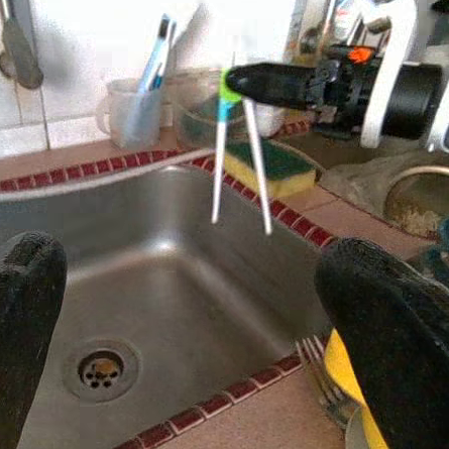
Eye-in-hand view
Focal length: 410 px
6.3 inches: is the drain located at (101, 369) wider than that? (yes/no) no
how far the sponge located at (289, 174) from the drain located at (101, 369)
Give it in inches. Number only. 11.7
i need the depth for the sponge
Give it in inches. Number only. 17.4
